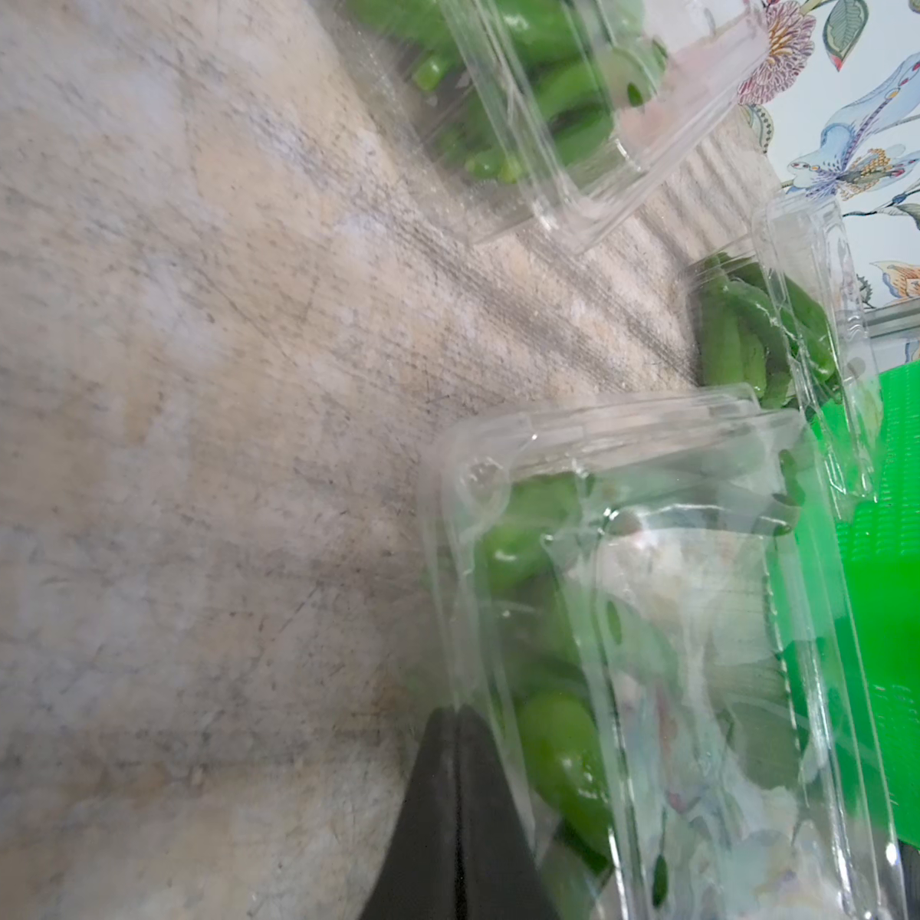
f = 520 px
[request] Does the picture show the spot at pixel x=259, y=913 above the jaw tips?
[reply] no
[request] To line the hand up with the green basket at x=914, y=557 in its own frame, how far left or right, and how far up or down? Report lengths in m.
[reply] 0.249 metres to the right, 0.089 metres down
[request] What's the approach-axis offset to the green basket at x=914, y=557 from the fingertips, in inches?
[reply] 6.5 inches
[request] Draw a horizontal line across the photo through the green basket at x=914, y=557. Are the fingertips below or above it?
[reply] below
